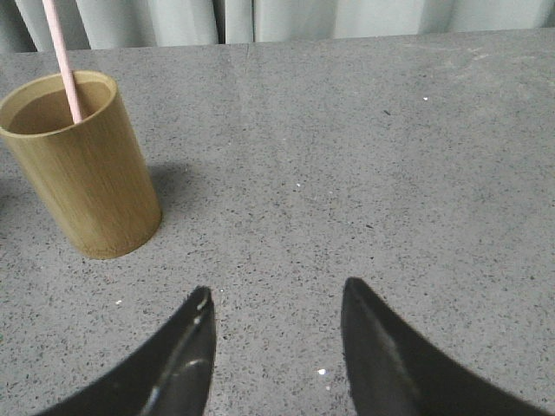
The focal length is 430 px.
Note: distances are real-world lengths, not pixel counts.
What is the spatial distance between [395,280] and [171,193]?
21.8 centimetres

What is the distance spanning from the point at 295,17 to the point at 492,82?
276mm

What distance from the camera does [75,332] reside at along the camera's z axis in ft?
1.020

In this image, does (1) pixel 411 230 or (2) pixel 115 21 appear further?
(2) pixel 115 21

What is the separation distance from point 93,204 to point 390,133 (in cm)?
30.2

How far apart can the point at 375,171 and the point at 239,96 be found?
20.2cm

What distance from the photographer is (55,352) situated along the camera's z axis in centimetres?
30.1

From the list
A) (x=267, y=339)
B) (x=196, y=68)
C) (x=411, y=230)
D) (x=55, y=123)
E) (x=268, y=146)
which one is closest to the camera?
(x=267, y=339)

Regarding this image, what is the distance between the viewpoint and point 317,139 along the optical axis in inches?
17.98

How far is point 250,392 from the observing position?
0.276 m

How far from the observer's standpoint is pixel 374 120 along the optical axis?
0.475 meters

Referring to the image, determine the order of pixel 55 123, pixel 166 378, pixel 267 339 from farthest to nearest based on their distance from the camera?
pixel 55 123, pixel 267 339, pixel 166 378

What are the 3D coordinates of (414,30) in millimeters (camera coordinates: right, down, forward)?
(200, -239, 614)

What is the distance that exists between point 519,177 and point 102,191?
362mm

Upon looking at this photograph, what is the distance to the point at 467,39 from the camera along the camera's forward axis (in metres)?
0.593

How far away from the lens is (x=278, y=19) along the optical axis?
0.602 m

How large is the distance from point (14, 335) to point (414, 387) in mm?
330

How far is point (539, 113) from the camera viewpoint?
1.539ft

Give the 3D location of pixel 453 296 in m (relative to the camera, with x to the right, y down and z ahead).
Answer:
(0.132, 0.073, 0.316)

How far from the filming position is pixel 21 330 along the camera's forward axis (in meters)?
0.314

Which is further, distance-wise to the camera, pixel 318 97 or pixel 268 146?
pixel 318 97

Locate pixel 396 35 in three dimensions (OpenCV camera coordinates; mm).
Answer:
(173, -230, 611)

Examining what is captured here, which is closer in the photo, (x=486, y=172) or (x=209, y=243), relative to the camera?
(x=209, y=243)
